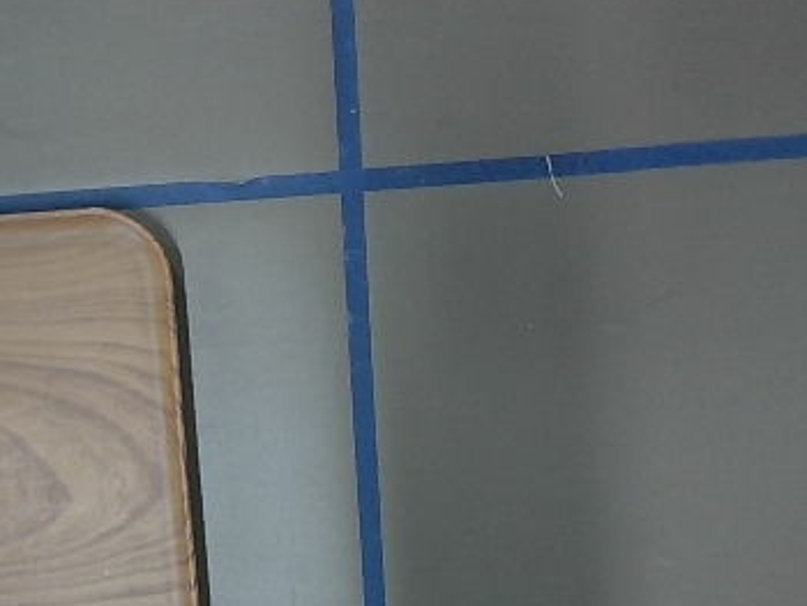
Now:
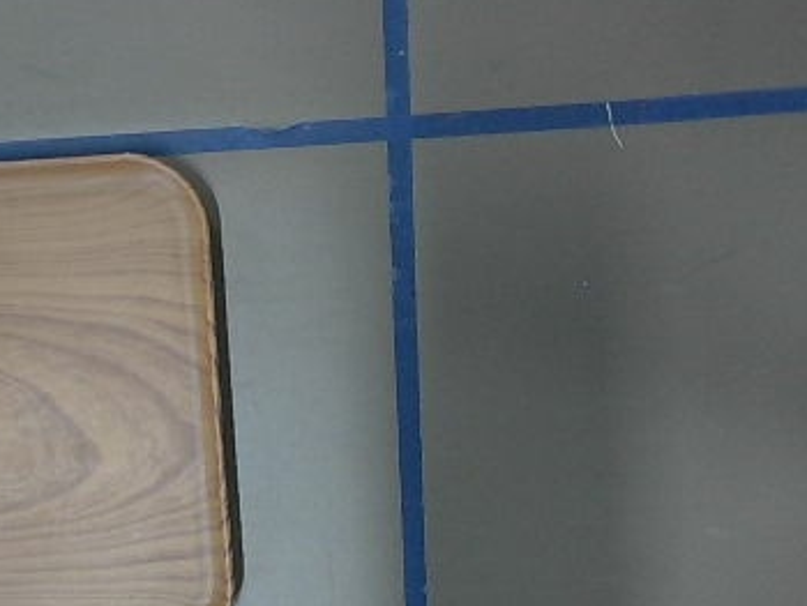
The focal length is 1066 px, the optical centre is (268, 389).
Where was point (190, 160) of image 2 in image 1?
[154, 213]
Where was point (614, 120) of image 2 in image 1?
[554, 173]
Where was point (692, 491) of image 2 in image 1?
[639, 523]
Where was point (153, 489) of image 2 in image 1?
[122, 527]
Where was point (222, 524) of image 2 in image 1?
[188, 559]
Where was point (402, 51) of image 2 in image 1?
[353, 109]
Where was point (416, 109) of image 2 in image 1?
[367, 163]
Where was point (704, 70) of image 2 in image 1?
[637, 124]
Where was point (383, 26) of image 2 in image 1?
[335, 86]
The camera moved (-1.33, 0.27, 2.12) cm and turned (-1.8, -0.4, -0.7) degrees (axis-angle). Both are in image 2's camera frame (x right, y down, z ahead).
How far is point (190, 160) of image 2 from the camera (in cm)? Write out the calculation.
Match in image 1: (154, 213)
Lens distortion: small
With the camera's turn undone = (154, 213) rotated by (1.8, 0.4, 0.7) degrees = (163, 177)
Disparity in x = 163 − 190 = -27 px
Pixels from centre = 163 − 268 = -105 px
Depth = (focal length × move right − pixels from centre × move ahead) / disparity = (1066 × (-1.33) − (-105) × 2.12) / (-27) = (-1417.78 − (-222.6)) / (-27) = -1195.18 / (-27) = 44.3 cm
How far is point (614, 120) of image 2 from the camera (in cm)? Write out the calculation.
Match in image 1: (554, 173)
Lens distortion: small
With the camera's turn undone = (554, 173) rotated by (1.8, 0.4, 0.7) degrees = (567, 141)
Disparity in x = 567 − 614 = -47 px
Pixels from centre = 567 − 268 = 299 px
Depth = (focal length × move right − pixels from centre × move ahead) / disparity = (1066 × (-1.33) − 299 × 2.12) / (-47) = (-1417.78 − 633.88) / (-47) = -2051.66 / (-47) = 43.7 cm
